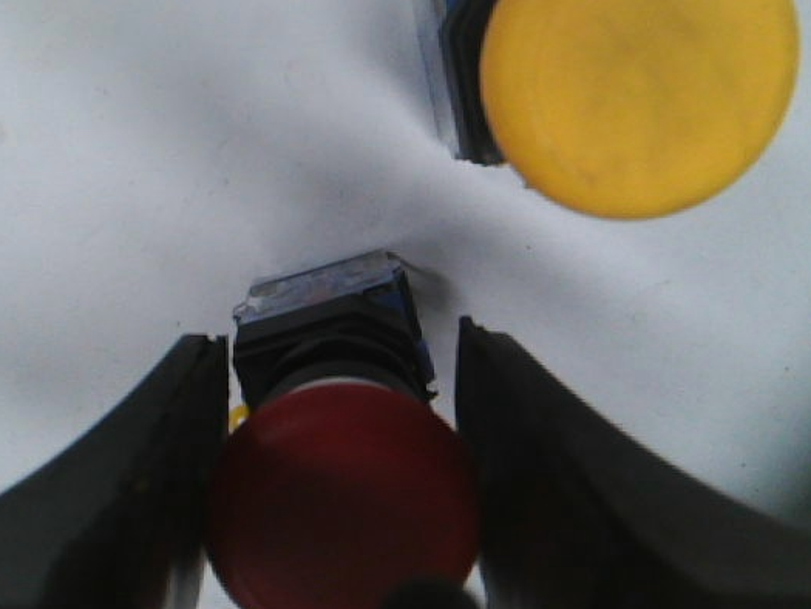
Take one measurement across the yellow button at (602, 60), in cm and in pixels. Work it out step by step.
Real size ≈ 3.8 cm
Edge pixels: (481, 60), (796, 60)
Apparent size = 796 − 481 = 315 px
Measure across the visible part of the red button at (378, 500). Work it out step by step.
Real size ≈ 3.6 cm
Edge pixels: (209, 500), (476, 500)
Apparent size = 476 − 209 = 267 px
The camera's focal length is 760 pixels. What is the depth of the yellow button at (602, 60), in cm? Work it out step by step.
Distance = focal length × real size / apparent size = 760 × 3.8 / 315 = 9.2 cm
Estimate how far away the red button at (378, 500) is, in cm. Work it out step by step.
Distance = focal length × real size / apparent size = 760 × 3.6 / 267 = 10.2 cm
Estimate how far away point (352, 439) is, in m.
0.10
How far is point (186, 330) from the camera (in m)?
0.17
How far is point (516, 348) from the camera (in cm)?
11.9
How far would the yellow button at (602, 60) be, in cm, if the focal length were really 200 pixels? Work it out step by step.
Distance = focal length × real size / apparent size = 200 × 3.8 / 315 = 2.4 cm
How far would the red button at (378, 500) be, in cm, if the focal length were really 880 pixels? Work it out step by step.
Distance = focal length × real size / apparent size = 880 × 3.6 / 267 = 11.9 cm
